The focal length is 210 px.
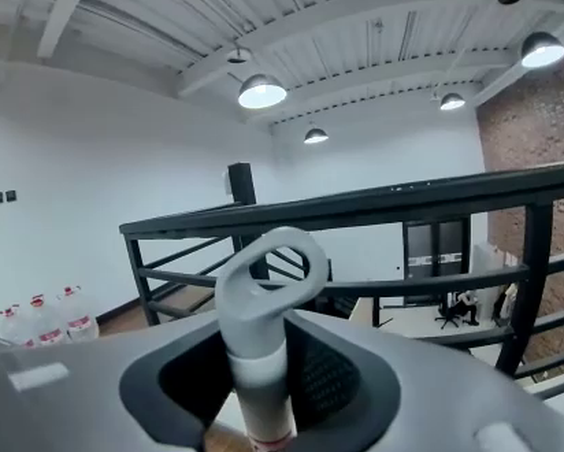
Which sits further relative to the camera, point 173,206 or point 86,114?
point 173,206

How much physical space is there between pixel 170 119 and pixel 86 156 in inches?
50.68

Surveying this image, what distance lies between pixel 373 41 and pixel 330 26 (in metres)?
1.237

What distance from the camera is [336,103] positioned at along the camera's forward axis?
476.0 centimetres

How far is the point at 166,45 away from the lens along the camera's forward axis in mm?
1738

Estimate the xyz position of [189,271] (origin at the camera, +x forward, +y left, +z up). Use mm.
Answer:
(2756, 1301, -669)

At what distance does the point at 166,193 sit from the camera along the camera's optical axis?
7.923ft

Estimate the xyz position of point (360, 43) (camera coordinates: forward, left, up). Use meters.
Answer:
(2.330, -1.227, 2.670)

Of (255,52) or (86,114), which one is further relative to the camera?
(255,52)

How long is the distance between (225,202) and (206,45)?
7.983 feet

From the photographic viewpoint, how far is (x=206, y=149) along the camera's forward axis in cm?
308.6

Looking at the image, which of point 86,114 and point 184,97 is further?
point 184,97

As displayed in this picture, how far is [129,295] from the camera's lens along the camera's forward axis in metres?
1.922

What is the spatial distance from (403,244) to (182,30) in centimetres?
630.0

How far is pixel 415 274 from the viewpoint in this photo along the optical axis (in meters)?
5.462

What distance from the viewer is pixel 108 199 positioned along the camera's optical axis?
1.732 m

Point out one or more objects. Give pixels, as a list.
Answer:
- broom handle (258, 363)

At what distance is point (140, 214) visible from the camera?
2084mm
